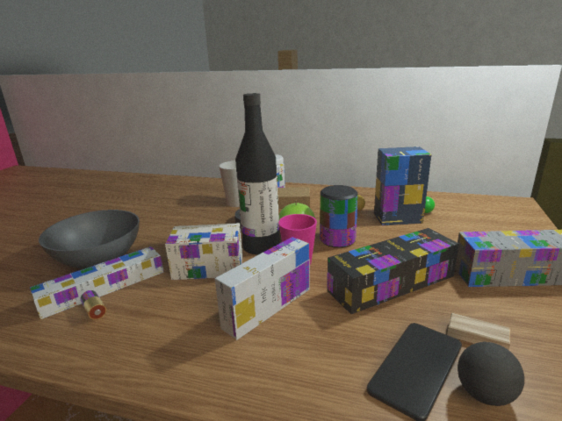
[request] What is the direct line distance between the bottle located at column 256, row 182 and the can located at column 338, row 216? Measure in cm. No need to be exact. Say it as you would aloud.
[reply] seventeen centimetres
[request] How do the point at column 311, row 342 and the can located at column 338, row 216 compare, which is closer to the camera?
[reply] the point at column 311, row 342
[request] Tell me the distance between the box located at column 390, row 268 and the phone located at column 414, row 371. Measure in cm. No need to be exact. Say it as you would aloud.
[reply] sixteen centimetres
